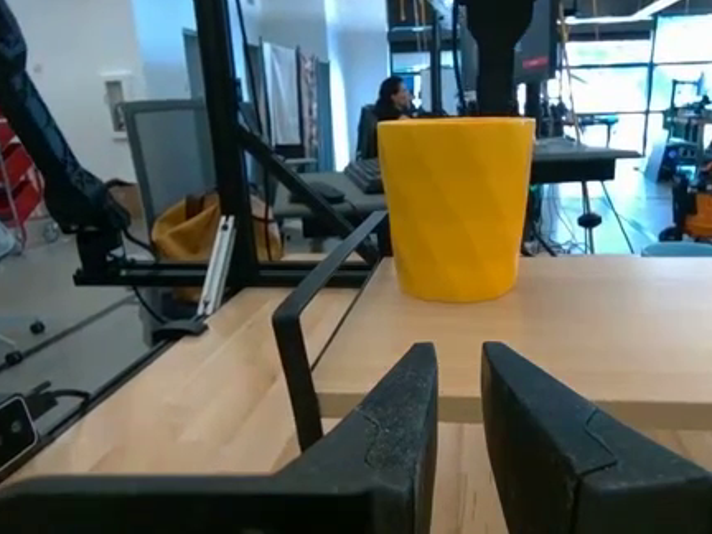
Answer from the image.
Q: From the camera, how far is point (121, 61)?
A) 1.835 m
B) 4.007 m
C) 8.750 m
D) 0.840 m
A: B)
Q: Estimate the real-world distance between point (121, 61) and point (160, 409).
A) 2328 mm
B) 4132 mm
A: B)
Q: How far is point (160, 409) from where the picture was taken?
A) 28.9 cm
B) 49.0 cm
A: B)
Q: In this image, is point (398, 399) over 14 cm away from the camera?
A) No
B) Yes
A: A)
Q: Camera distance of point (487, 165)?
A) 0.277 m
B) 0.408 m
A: A)
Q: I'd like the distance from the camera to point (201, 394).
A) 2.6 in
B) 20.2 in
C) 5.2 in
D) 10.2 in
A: B)
